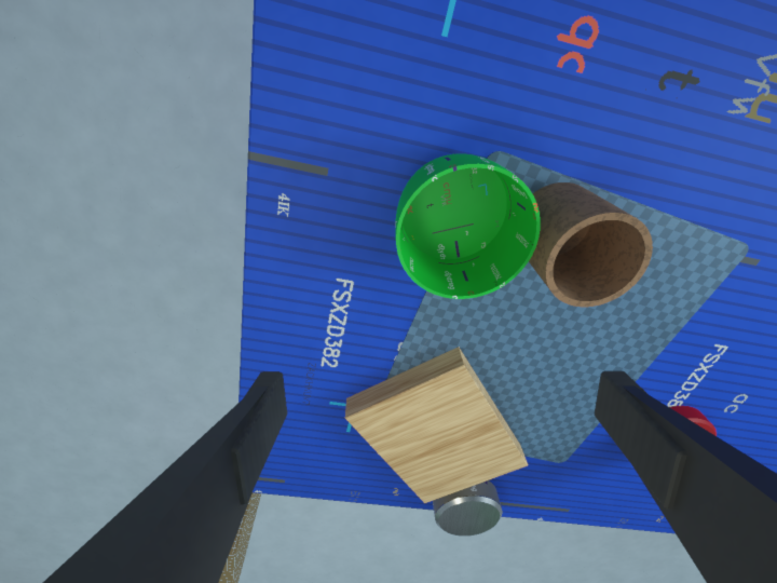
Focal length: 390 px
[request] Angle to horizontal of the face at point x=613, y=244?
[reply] 90 degrees
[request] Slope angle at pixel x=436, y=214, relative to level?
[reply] 0 degrees
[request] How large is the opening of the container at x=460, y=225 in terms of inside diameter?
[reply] 4 inches
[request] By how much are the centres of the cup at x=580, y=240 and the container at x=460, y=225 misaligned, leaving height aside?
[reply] 3 inches
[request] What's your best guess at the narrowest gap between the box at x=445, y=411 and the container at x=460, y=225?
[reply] 4 inches
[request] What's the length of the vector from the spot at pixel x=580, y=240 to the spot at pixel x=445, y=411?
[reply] 8 inches
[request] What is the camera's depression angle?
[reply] 60 degrees
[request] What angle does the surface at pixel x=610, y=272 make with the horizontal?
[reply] 90 degrees
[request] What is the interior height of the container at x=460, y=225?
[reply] 2 inches
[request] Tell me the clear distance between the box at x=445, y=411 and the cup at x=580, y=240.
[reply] 4 inches
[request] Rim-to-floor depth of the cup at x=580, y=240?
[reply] 3 inches
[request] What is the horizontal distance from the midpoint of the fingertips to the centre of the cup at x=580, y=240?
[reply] 5 inches
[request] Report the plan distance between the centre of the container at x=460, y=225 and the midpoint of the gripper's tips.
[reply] 2 inches
